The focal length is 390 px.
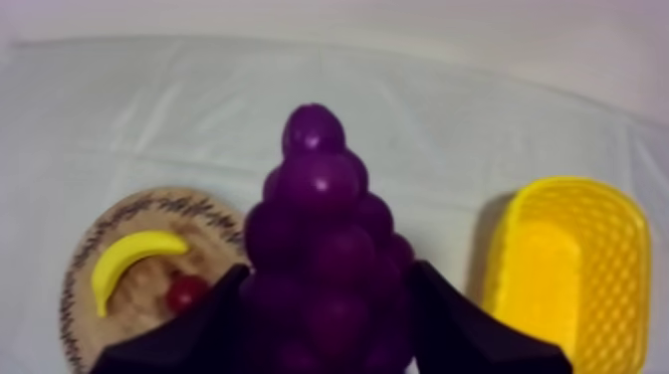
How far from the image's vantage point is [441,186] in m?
0.428

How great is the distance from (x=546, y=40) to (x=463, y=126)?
162 mm

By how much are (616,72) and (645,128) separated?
10.7 centimetres

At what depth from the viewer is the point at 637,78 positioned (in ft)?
1.340

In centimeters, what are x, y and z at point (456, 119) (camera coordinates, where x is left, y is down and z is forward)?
(-13.6, -8.4, 45.5)

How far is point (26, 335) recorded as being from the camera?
0.379 metres

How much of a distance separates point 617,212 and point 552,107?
179 mm

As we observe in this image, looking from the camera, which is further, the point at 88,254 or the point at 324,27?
the point at 324,27

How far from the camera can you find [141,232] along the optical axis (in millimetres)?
412

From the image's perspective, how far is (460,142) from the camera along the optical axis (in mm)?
444

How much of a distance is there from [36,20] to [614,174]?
101.0 centimetres

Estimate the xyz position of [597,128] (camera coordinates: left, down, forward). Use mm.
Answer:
(-347, -82, 445)

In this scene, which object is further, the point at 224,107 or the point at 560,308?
the point at 224,107

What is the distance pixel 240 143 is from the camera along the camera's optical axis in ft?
1.496

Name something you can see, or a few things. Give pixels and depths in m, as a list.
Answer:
- basket (609, 270): 0.359 m
- board (134, 299): 0.393 m

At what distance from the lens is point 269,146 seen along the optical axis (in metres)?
0.452

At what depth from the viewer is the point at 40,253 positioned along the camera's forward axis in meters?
0.421
